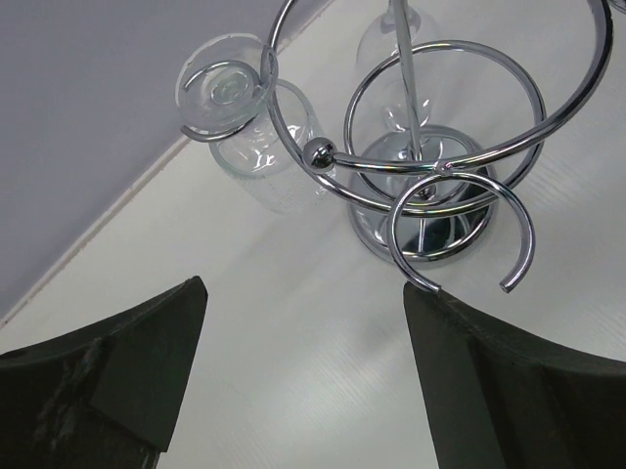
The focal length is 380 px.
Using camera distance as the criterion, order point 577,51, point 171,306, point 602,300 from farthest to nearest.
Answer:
point 577,51 > point 602,300 > point 171,306

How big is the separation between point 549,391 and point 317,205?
367 mm

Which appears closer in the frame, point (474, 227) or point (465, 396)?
point (465, 396)

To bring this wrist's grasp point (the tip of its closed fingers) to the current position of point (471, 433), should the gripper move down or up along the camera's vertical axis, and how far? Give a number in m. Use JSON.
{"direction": "down", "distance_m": 0.027}

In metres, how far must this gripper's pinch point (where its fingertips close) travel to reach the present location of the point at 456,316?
0.065

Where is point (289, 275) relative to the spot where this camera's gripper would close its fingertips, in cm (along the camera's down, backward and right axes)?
(2.0, -26.3, -2.2)

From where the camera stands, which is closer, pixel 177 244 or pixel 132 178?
pixel 177 244

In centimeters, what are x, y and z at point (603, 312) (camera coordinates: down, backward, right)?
(6.4, -33.0, 25.2)

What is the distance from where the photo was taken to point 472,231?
35.9 cm

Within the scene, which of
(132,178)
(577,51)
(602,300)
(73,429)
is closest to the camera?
(73,429)

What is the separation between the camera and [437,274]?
0.373m

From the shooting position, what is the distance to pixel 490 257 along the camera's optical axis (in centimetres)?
36.3

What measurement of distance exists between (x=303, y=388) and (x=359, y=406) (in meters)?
0.058

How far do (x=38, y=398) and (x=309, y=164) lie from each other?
0.449ft

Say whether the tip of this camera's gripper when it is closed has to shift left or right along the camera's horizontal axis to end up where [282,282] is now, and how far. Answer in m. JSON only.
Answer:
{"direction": "left", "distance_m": 0.030}

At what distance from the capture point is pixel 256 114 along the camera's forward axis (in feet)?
0.610

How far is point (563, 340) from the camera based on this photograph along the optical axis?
13.14 inches

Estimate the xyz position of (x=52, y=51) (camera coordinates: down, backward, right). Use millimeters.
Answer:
(-162, -326, -227)

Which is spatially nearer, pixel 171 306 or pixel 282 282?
pixel 171 306

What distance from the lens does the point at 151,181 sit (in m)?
0.487

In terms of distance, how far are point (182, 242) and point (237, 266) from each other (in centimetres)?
7.9

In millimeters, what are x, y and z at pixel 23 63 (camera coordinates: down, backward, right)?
(-148, -319, -246)

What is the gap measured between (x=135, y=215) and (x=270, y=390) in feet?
0.901

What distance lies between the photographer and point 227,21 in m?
0.416

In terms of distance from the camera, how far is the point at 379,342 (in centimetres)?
37.3

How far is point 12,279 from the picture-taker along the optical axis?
480 mm

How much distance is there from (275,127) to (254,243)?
0.835ft
